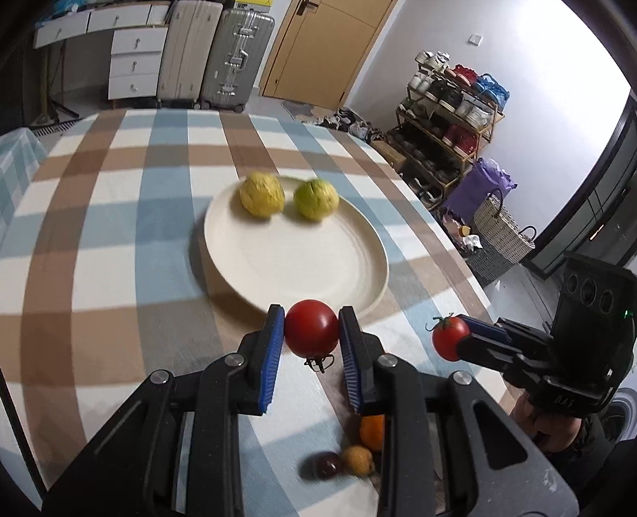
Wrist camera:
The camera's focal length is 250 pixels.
camera depth of the surface at (441, 261) = 15.1 in.
the checked tablecloth seen at (114, 245) z distance from camera = 7.1 in.
the cream plate seen at (345, 294) depth (from camera) = 10.1 in.
distance from camera to the surface at (437, 186) = 59.6 in.
nearer to lens (the surface at (123, 333) / the dark red tomato seen at (311, 328)) = The dark red tomato seen at (311, 328).
far object the surface at (220, 287) vs the surface at (113, 341) = The surface at (220, 287).
which farther the surface at (350, 126) vs the surface at (326, 267) = The surface at (350, 126).
